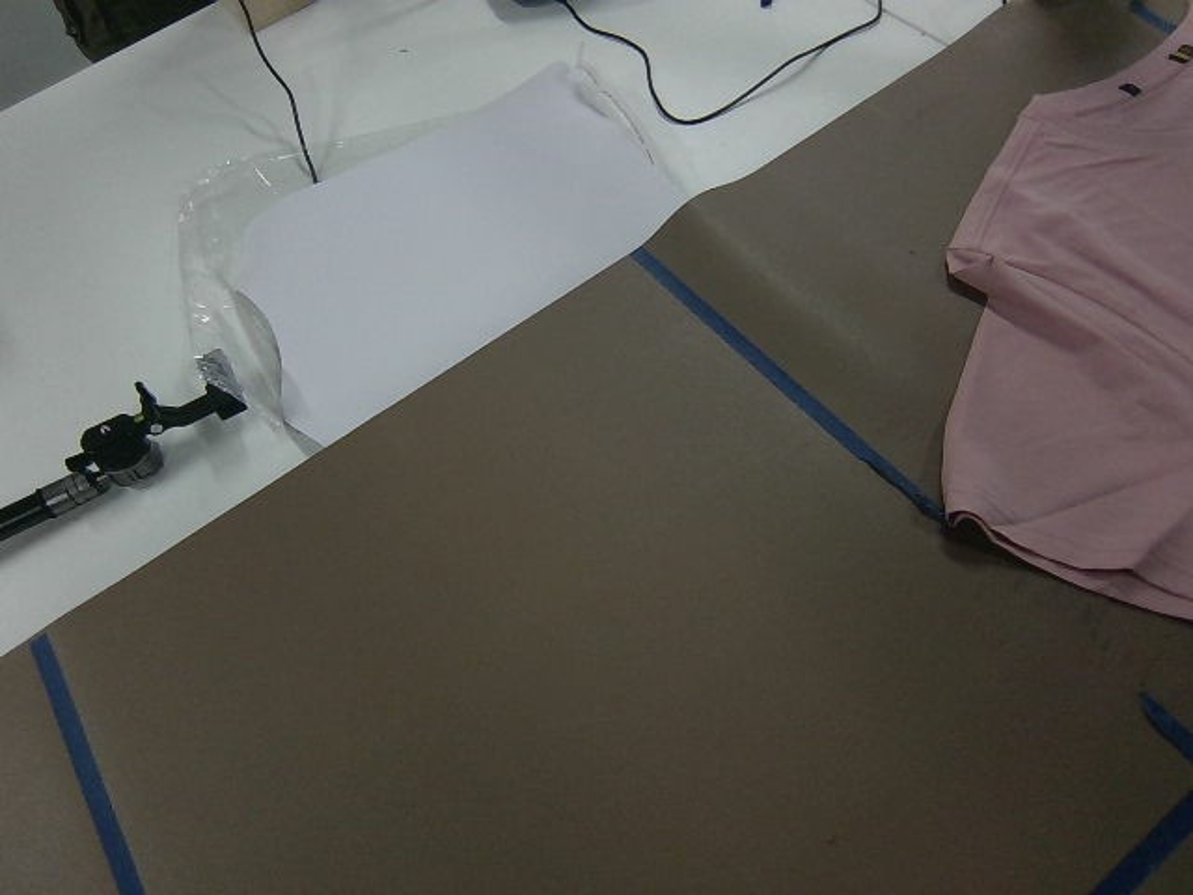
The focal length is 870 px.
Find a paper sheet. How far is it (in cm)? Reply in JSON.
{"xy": [392, 269], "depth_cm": 69.3}
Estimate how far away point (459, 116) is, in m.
0.790
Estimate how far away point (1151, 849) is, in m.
0.347
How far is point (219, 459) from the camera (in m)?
0.625
